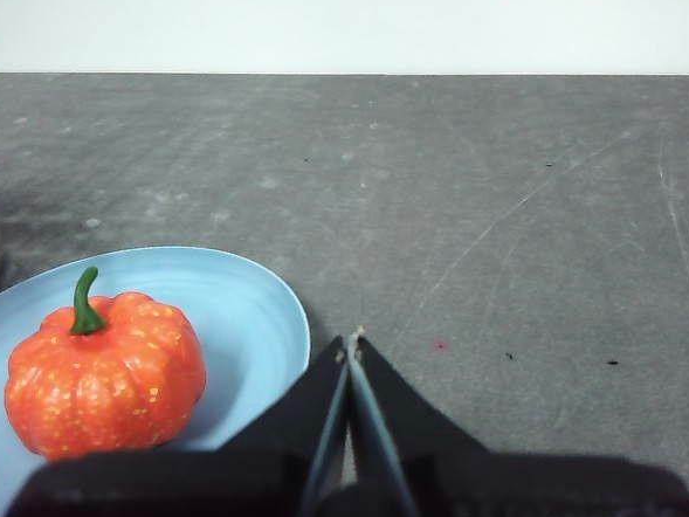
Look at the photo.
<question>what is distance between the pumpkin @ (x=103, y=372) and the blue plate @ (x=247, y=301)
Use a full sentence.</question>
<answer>The distance from the pumpkin @ (x=103, y=372) to the blue plate @ (x=247, y=301) is 0.116 m.</answer>
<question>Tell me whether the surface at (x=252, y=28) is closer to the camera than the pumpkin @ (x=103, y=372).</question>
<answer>No</answer>
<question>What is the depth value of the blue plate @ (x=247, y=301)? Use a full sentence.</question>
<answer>The z-distance from the camera to the blue plate @ (x=247, y=301) is 0.321 m.</answer>
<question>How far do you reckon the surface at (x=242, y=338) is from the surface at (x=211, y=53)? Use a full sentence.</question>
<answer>Measured in 3D, the distance from the surface at (x=242, y=338) to the surface at (x=211, y=53) is 0.586 m.</answer>
